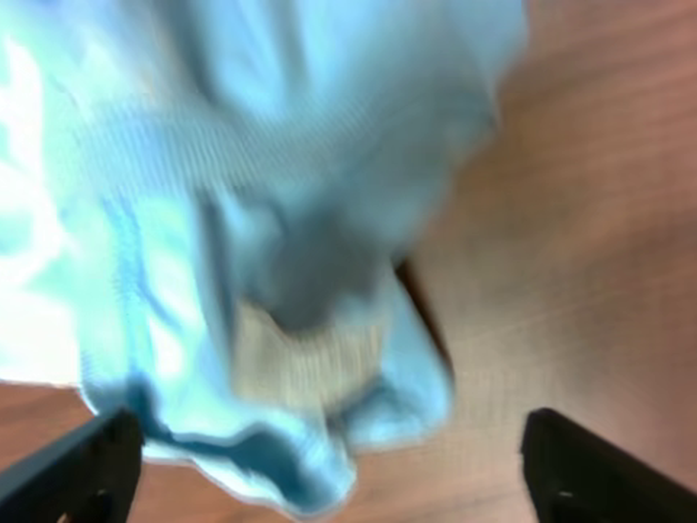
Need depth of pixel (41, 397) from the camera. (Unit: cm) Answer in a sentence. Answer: In this image, the depth of pixel (41, 397) is roughly 23.6 cm.
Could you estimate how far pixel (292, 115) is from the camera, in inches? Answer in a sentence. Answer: From the viewpoint of this photo, pixel (292, 115) is 4.9 in away.
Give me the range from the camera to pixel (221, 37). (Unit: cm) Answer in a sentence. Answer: From where the picture was taken, pixel (221, 37) is about 11.4 cm away.
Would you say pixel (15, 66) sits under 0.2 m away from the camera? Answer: Yes
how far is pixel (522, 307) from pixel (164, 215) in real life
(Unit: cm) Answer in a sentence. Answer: A string stretched from pixel (164, 215) to pixel (522, 307) would measure 12.7 cm.
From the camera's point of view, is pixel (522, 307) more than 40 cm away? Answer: No
